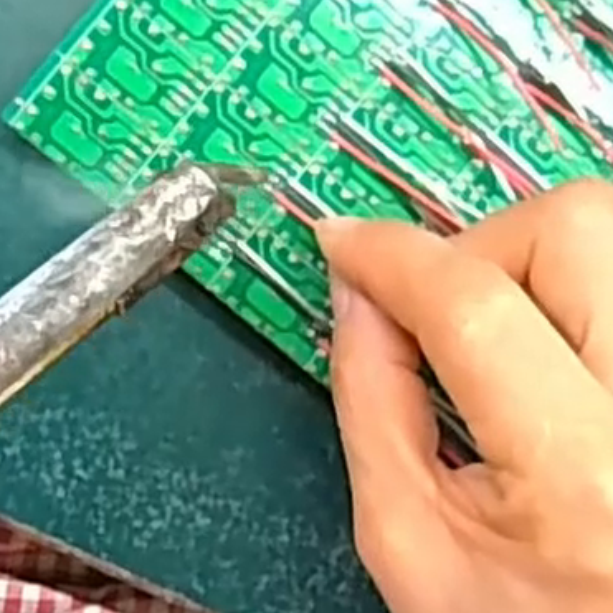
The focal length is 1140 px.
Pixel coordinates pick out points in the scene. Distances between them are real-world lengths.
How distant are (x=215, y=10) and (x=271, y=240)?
5.3 centimetres

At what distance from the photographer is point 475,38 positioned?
0.863 ft

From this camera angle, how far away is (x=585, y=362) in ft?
0.689

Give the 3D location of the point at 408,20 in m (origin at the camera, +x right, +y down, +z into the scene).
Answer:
(0.023, -0.065, 0.258)

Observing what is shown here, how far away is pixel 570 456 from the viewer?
192 millimetres

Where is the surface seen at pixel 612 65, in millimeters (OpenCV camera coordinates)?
(70, -56, 271)

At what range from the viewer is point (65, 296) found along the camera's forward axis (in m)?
0.189

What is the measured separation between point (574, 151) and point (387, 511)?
0.320ft

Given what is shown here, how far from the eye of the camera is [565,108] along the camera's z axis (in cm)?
27.0

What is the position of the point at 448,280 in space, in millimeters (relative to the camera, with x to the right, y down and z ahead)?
(25, -5, 213)

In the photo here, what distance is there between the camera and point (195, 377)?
0.269 metres

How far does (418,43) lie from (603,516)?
11.8 centimetres

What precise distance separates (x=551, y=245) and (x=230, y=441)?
0.096 meters

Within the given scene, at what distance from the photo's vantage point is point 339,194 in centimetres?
25.9

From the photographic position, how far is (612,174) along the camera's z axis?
27.2cm

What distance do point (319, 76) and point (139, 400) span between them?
3.38 inches

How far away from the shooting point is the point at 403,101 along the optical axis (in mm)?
260
